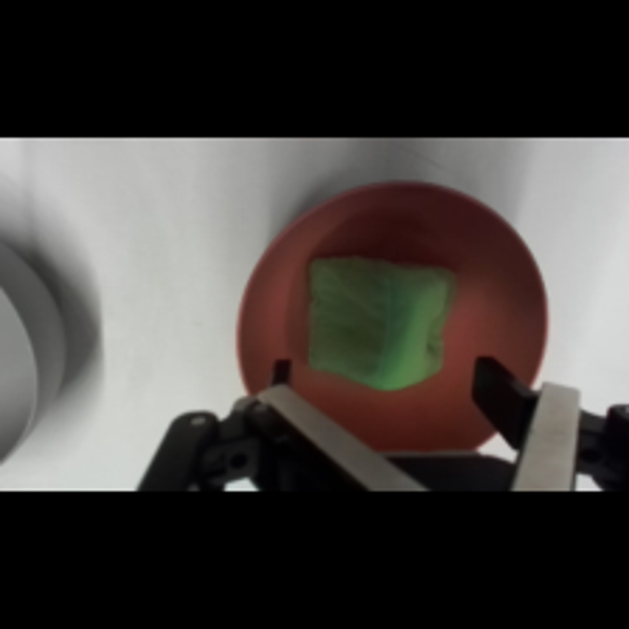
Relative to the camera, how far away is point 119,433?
10.58 inches

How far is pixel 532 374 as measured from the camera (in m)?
0.200

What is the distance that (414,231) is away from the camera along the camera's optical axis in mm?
219

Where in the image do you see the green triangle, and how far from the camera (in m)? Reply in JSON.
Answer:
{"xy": [377, 321], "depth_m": 0.211}

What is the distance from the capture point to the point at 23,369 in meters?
0.248

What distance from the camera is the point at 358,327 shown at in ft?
0.717

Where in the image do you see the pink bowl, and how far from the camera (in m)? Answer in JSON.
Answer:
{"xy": [498, 273], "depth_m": 0.204}

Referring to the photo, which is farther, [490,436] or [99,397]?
[99,397]

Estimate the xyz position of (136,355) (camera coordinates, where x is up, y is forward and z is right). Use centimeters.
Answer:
(-2.7, 25.1, -13.2)

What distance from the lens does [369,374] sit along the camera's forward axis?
0.219 meters

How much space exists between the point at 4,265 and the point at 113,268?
0.056m

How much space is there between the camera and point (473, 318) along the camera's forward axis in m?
0.231

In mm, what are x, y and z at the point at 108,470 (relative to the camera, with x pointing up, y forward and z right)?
(-125, 278, -170)

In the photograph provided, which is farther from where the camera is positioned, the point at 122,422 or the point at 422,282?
the point at 122,422

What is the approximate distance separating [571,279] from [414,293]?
13.5 cm

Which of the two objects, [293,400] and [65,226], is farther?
[65,226]

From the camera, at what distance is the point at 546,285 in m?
0.248

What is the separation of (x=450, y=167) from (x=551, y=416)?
181mm

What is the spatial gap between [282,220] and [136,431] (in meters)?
0.200
